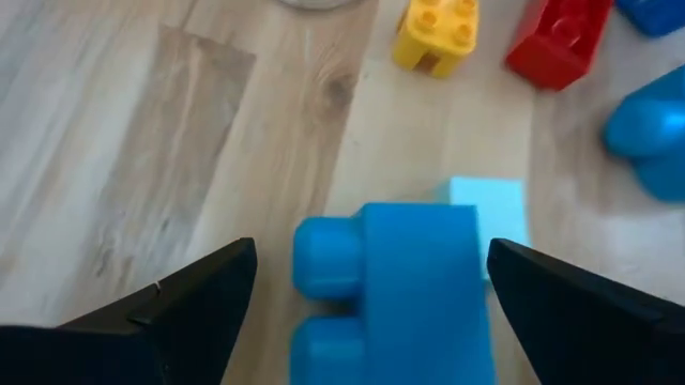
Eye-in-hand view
Operator: Which way in the frame, right or left, does the pale cube located at 491,212 need to be nudged to align with the gripper?
Robot: left
Operator: is the pale cube located at 491,212 down or up from the chunky blue plastic brick located at 401,283 in the frame
Robot: up
